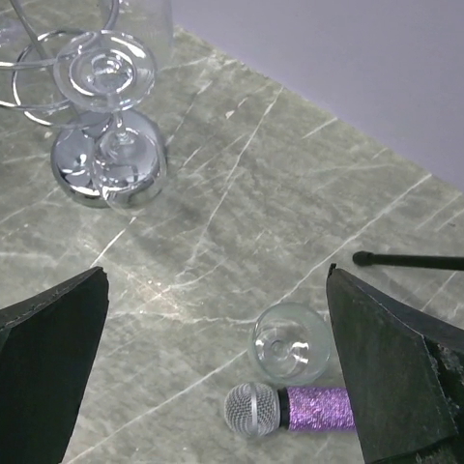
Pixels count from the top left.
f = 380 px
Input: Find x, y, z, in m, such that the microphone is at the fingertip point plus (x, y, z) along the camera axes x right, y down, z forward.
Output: (0.032, 0.149, 0.206)
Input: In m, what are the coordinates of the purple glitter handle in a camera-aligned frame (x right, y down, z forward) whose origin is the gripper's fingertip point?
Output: (0.090, 0.155, 0.214)
